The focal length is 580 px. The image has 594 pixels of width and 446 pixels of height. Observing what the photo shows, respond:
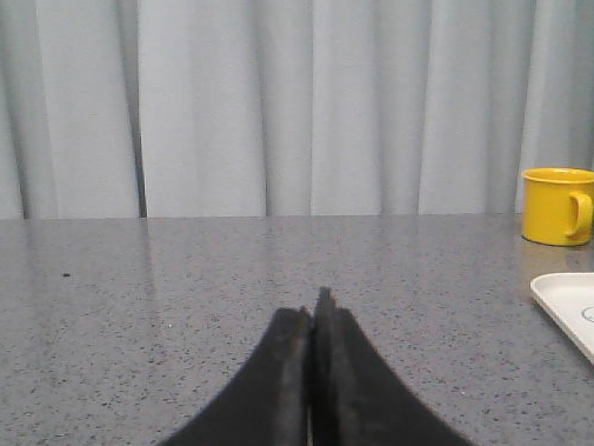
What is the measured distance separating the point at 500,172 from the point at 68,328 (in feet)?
1.782

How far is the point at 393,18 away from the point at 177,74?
26.9 centimetres

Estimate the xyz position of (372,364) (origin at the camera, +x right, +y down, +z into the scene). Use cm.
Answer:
(1.2, 2.3, 9.4)

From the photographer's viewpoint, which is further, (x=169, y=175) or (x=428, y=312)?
(x=169, y=175)

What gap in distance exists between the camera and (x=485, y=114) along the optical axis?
707 millimetres

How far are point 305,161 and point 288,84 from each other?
0.098 meters

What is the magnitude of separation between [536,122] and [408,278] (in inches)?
12.76

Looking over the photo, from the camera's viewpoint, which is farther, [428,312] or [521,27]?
[521,27]

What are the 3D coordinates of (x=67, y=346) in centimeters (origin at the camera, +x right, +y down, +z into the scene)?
(-15.5, 8.4, 40.0)

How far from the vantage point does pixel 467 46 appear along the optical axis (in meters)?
0.685

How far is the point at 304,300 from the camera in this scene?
46.3cm

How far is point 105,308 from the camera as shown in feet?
1.517

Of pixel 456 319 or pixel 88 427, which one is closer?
pixel 88 427

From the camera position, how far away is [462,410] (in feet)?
1.006

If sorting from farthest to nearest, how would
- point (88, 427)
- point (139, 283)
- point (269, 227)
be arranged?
1. point (269, 227)
2. point (139, 283)
3. point (88, 427)

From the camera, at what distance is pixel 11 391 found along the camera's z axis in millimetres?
346

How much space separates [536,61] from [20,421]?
64.4 centimetres

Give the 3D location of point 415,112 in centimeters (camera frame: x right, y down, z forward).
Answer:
(14.9, -13.9, 71.7)

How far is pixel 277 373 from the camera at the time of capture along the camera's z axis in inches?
3.52

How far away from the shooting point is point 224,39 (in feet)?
2.255

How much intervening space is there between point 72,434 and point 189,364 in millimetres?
84

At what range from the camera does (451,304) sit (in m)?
0.446

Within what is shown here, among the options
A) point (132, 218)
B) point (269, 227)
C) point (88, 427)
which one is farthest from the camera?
point (132, 218)
